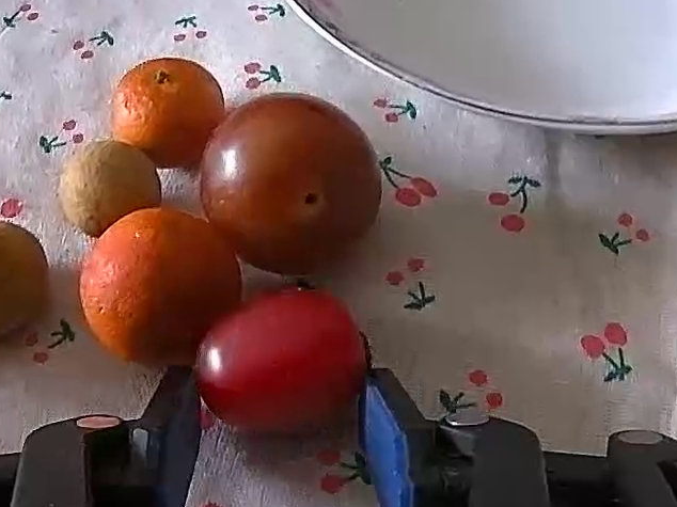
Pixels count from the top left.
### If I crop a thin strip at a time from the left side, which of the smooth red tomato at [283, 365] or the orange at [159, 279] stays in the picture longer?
the smooth red tomato

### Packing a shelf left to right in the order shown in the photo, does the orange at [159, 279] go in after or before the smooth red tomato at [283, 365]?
before

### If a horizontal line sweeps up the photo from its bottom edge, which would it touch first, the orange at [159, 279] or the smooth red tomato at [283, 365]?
the smooth red tomato

